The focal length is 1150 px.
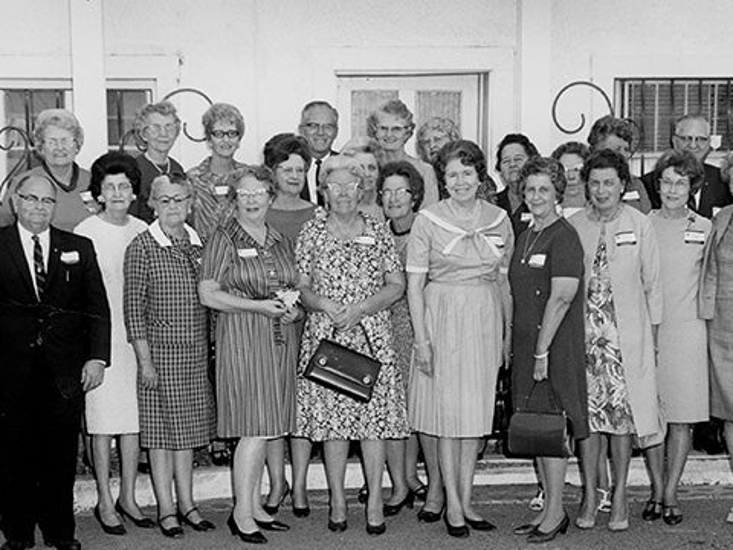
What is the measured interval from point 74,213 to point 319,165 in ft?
4.89

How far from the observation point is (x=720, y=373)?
5521mm

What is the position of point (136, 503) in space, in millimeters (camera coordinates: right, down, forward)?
(-1166, 1158, 5825)

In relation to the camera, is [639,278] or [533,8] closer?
[639,278]

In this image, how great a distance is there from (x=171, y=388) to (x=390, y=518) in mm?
1296

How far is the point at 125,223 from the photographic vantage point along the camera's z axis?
5477 mm

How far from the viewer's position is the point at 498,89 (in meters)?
7.71

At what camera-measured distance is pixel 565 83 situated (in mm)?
7724

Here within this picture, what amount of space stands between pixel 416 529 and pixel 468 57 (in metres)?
3.46

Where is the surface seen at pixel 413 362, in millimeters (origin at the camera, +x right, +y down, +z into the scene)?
(225, 424, 5525)

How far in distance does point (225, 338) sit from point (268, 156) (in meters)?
1.03

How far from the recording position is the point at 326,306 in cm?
532

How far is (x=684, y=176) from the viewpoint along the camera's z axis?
5.51 meters

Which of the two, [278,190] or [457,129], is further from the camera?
[457,129]

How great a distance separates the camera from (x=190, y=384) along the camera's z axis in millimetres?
5365

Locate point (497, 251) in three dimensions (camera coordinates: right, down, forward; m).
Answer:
(0.61, -0.11, 5.38)

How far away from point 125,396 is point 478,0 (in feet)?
12.5

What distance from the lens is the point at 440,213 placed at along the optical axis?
5422 mm

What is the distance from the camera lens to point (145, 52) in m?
7.46

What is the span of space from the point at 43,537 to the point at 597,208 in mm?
3012

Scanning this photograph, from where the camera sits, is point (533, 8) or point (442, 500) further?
point (533, 8)
